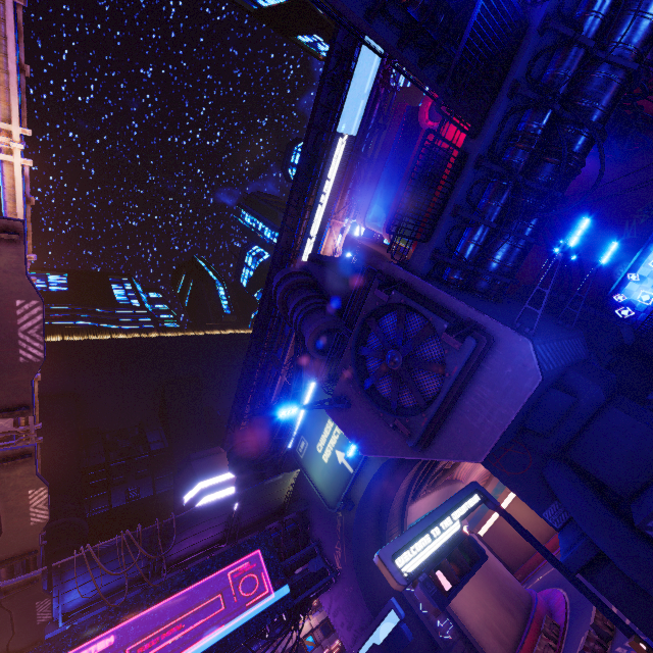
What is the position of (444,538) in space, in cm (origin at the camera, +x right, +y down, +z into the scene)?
(325, 585, 902)

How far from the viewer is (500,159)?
10.2 metres

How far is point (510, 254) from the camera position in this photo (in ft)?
37.7

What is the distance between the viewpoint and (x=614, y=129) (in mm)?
18547

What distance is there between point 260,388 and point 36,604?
47.9 metres

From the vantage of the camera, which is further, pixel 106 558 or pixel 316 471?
pixel 316 471

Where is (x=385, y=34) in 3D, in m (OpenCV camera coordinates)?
(2.31, -11.53, 12.88)

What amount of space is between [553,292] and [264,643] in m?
29.8

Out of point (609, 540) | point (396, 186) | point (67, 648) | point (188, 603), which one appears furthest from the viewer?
point (396, 186)

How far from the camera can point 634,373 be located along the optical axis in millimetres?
20250

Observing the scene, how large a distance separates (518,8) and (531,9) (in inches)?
32.0

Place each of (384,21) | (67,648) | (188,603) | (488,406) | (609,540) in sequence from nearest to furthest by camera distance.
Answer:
(488,406) → (609,540) → (384,21) → (67,648) → (188,603)

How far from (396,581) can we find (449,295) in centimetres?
773

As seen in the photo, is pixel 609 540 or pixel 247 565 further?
pixel 247 565

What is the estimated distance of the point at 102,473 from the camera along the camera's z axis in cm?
6675

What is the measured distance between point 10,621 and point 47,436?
6953 cm

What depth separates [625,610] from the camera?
1083cm

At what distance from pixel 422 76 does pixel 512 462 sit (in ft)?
58.1

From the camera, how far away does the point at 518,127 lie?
33.2ft

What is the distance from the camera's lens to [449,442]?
10.4 metres

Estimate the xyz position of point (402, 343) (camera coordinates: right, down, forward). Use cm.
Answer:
(253, 56, 1085)

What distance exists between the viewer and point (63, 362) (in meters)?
66.1
